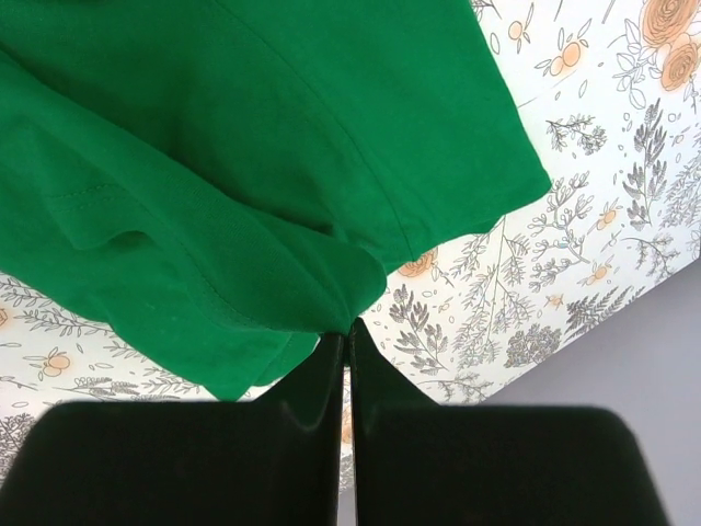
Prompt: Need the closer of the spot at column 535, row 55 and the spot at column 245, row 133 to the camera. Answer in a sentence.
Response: It looks like the spot at column 245, row 133 is nearer.

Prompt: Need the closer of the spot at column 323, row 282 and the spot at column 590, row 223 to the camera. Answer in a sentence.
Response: It looks like the spot at column 323, row 282 is nearer.

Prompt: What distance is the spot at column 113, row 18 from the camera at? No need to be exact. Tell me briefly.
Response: 16 centimetres or so.

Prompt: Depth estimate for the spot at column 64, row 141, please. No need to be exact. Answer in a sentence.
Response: That's 16 centimetres.

